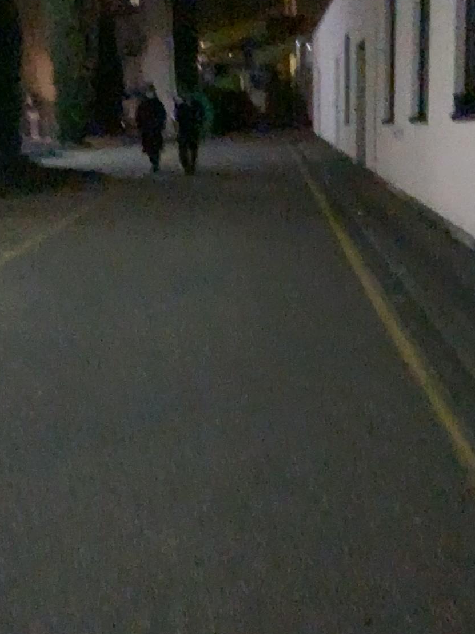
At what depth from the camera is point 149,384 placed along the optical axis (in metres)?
4.76

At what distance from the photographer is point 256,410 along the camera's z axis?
435cm

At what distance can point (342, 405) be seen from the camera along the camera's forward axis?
4.39 m

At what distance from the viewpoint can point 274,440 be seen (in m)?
3.97

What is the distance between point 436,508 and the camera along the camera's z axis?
3270mm

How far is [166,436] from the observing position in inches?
158

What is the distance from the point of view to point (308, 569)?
2844 millimetres

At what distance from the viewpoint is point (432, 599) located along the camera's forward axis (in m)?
2.67
